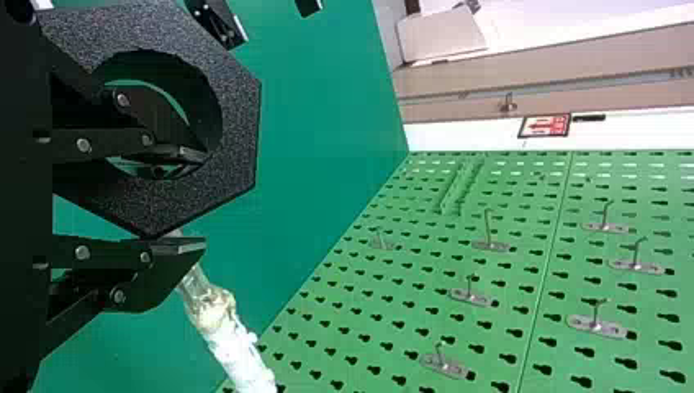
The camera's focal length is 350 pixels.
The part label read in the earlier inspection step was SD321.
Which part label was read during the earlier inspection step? SD321
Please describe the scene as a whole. A black gripper with a dark hexagonal ring is on the left, in front of a plain teal surface. A green perforated board fitted with several metal hooks fills the lower right. Beyond the board are pale surfaces and a small red and white sign.
Estimate how far from the lens the point at (441, 362) is. 0.59 m.
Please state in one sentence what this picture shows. The picture shows a black robotic gripper at a dark hexagonal ring, with a green perforated board bearing metal hooks nearby.
the depth at the spot at pixel (647, 274)? 0.61 m.
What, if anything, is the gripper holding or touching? The gripper appears to be holding a dark, speckled hexagonal piece with a large round hole.
